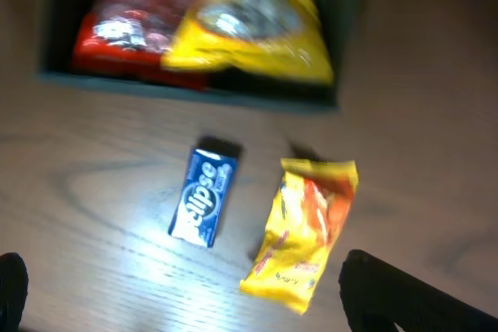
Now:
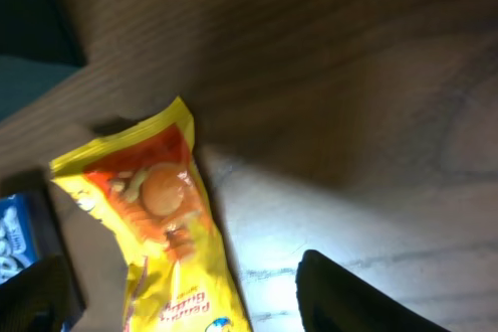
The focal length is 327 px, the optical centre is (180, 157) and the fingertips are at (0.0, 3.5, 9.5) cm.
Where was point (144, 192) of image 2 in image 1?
[329, 204]
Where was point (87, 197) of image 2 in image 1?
[293, 189]
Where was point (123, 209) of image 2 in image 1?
[312, 206]
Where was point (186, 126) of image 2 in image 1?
[354, 182]
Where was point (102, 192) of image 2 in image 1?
[304, 191]
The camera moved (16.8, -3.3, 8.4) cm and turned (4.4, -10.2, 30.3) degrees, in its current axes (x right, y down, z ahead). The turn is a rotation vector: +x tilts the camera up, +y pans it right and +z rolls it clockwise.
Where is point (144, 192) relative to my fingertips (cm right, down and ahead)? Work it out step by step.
In image 1: (329, 204)
Lens distortion: small
Without the rotation = (329, 204) rotated by (-4.4, 10.2, -30.3) degrees = (416, 128)
Disparity in x = 416 − 144 = 272 px
Pixels from centre = 416 − 180 = 236 px
Depth = (focal length × move right − pixels from centre × move ahead) ÷ disparity = (327 × 16.8 − 236 × 8.4) ÷ 272 = (5493.6 − 1982.4) ÷ 272 = 3511.2 ÷ 272 = 12.9 cm
Right of the camera = (x − centre x) × depth ÷ focal length = (144 − 180) × 12.9 ÷ 327 = -1.4 cm
Down from the camera = (y − centre y) × depth ÷ focal length = (192 − 157) × 12.9 ÷ 327 = 1.4 cm
From the fingertips = (right, down, depth) − fingertips = (-1.4, 1.4, 12.9) − (0.0, 3.5, 9.5) = (-1.4, -2.1, 3.4) cm
Between the fingers? no
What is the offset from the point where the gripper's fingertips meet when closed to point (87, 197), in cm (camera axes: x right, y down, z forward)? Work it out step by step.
In image 1: (293, 189)
Lens distortion: small
Without the rotation = (293, 189) rotated by (-4.4, 10.2, -30.3) degrees = (369, 134)
Disparity in x = 369 − 87 = 282 px
Pixels from centre = 369 − 180 = 189 px
Depth = (focal length × move right − pixels from centre × move ahead) ÷ disparity = (327 × 16.8 − 189 × 8.4) ÷ 282 = (5493.6 − 1587.6) ÷ 282 = 3906 ÷ 282 = 13.9 cm
Right of the camera = (x − centre x) × depth ÷ focal length = (87 − 180) × 13.9 ÷ 327 = -4.0 cm
Down from the camera = (y − centre y) × depth ÷ focal length = (197 − 157) × 13.9 ÷ 327 = 1.7 cm
From the fingertips = (right, down, depth) − fingertips = (-4.0, 1.7, 13.9) − (0.0, 3.5, 9.5) = (-4.0, -1.8, 4.4) cm
Between the fingers? no
